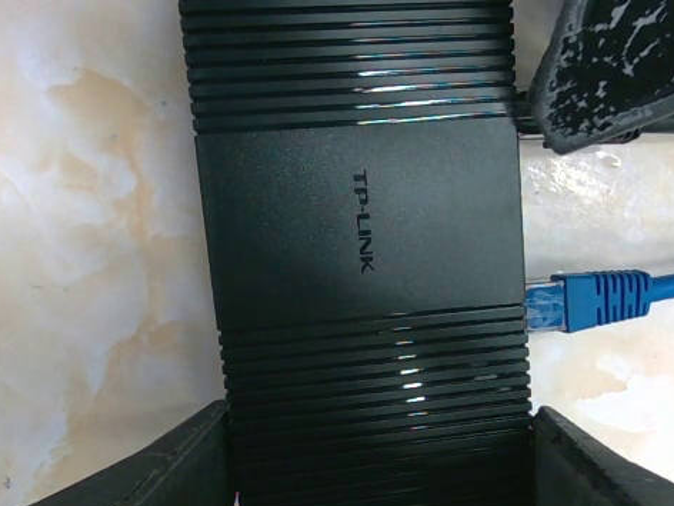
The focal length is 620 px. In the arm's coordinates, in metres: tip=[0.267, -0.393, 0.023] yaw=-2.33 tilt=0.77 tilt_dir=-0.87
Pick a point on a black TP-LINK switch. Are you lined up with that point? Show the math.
Black TP-LINK switch: pixel (351, 93)
Spot straight below the gripper: (381, 423)
Offset right in the image ≈ -0.008 m
Offset up in the image ≈ 0.071 m
Image right, in the arm's axes = (cos(yaw), sin(yaw)) = (cos(-2.33), sin(-2.33)) = (-0.688, -0.725)
Image up, in the arm's axes = (-sin(yaw), cos(yaw)) = (0.725, -0.688)
Move = offset right × image right + offset up × image up = -0.008 × (-0.688, -0.725) + 0.071 × (0.725, -0.688) = (0.057, -0.043) m
Target = tip + move = (0.267, -0.393) + (0.057, -0.043) = (0.324, -0.436) m
Distance to move = √(0.057² + (-0.043)²) = 0.071 m
Lined up (within 0.02 m)? 0.071 ≥ 0.02, so no
